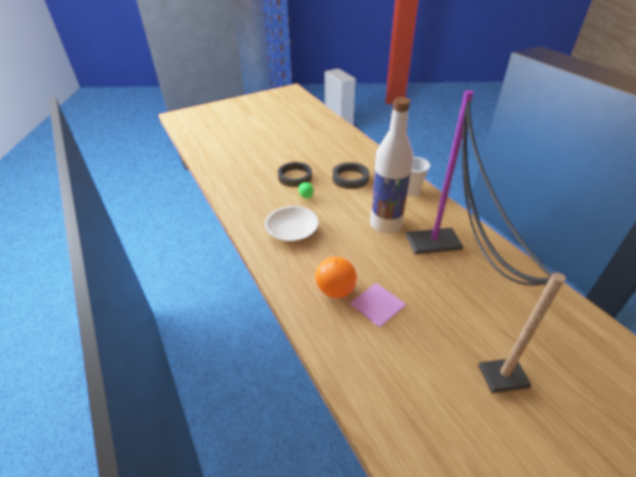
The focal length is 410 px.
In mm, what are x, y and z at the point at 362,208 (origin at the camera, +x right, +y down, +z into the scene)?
(112, -74, 1020)

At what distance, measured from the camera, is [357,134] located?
1310 mm

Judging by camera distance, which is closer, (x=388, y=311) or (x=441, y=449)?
(x=441, y=449)

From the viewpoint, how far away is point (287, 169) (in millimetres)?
1143

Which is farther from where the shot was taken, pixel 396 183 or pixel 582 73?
pixel 582 73

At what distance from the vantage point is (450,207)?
101.9 cm

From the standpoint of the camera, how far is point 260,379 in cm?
170.1

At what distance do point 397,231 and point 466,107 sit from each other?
0.34 metres

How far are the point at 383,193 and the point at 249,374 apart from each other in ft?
3.79

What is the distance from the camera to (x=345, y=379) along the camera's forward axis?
0.68 m

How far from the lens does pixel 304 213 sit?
982mm

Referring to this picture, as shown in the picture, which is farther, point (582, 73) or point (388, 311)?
point (582, 73)

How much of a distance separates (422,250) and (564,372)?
338 mm

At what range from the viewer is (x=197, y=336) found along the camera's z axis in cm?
186.6

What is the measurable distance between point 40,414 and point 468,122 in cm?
185.2

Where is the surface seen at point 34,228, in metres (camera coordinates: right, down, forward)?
(-1.711, -0.060, 2.459)

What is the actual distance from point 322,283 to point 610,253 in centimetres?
168.7

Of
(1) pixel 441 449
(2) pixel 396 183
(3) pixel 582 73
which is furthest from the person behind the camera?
(3) pixel 582 73

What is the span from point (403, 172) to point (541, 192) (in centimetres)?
153.3

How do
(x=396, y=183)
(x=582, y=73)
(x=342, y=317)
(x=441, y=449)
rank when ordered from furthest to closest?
(x=582, y=73) > (x=396, y=183) > (x=342, y=317) > (x=441, y=449)

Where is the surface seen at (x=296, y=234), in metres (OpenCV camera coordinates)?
(-0.048, -0.009, 0.944)

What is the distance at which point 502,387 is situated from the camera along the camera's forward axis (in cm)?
64.7

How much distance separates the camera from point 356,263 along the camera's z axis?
87.8 centimetres
